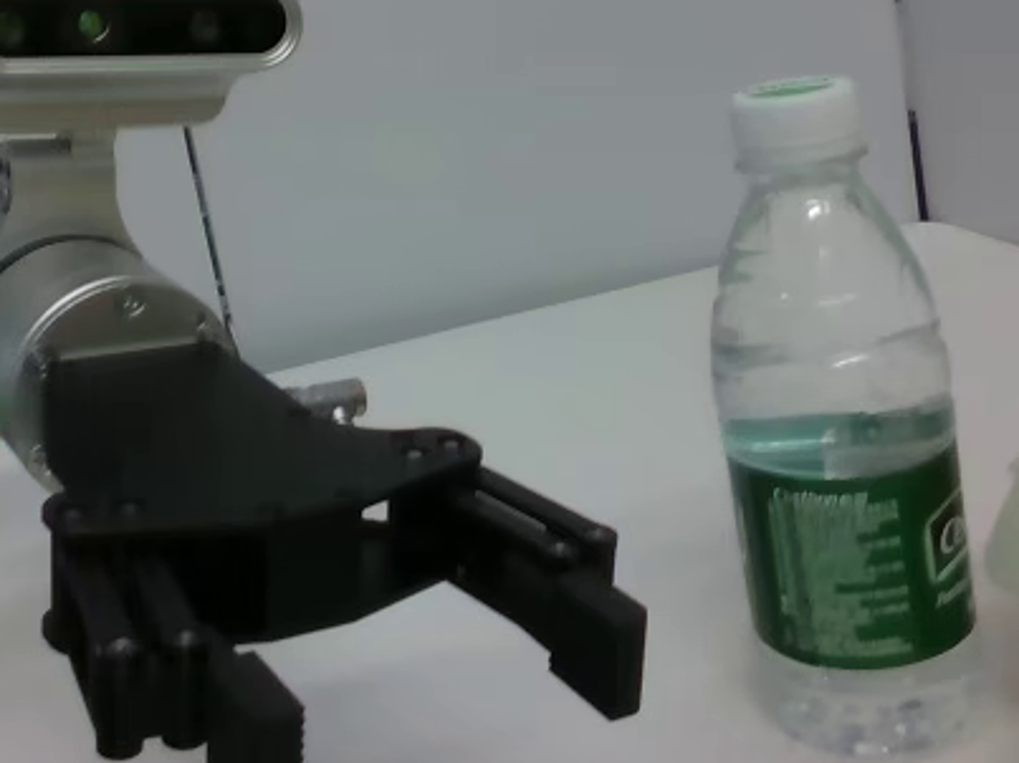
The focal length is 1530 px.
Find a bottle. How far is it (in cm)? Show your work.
Location: (838, 456)
Edges: (722, 435), (952, 400)
Span in the image = sqrt((952 - 722)^2 + (435 - 400)^2) = 233 px
Real span: about 5.8 cm
Depth = focal length * real span / span in the image = 1530 * 5.8 / 233 = 38.1 cm
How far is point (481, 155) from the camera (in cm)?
83.3
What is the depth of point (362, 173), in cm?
82.2
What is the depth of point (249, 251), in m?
0.819
